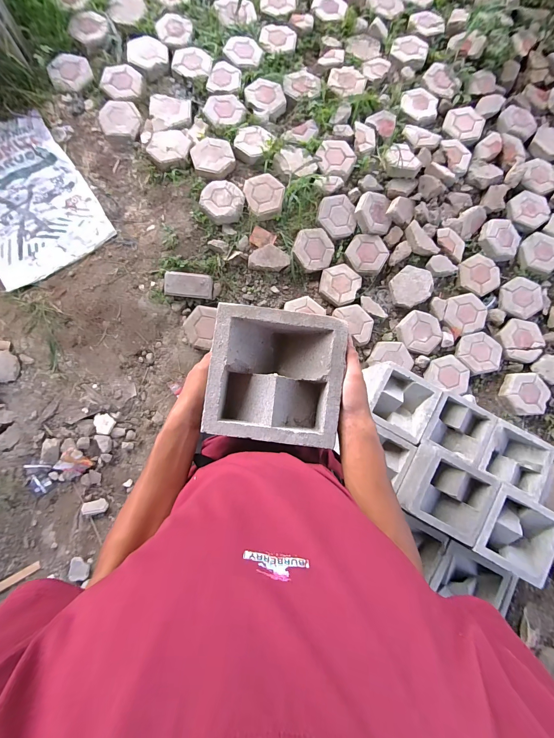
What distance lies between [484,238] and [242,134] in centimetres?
132.9

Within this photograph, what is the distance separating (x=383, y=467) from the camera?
441 millimetres

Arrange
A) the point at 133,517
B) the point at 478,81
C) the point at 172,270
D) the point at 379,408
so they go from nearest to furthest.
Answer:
the point at 133,517 → the point at 379,408 → the point at 172,270 → the point at 478,81

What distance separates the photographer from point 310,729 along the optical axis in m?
0.14

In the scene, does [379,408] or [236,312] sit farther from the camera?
[379,408]

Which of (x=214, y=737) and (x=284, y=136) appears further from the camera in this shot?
(x=284, y=136)

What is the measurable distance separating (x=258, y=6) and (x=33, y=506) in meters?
2.77

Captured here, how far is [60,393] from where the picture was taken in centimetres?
135.7

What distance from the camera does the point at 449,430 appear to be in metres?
1.03

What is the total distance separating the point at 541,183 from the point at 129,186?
82.32 inches

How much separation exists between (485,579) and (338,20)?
269.9 cm

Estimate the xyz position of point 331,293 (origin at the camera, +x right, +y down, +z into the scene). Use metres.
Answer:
(0.262, -0.364, 1.478)

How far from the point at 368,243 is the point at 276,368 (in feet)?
4.11

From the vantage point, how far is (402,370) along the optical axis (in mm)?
976

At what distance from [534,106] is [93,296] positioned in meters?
2.51

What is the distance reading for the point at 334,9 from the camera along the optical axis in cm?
168.4

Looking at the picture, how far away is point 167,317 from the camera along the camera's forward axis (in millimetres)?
1427

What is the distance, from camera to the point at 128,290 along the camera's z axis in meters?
1.40

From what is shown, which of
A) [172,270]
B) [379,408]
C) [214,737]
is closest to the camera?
[214,737]

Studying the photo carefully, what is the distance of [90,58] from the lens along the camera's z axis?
1552mm

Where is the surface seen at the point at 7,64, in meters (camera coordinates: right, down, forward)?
(-1.301, -1.471, 1.472)

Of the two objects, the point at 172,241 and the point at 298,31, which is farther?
the point at 298,31

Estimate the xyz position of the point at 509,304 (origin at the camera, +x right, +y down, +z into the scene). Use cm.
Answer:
(116.5, -32.5, 152.6)
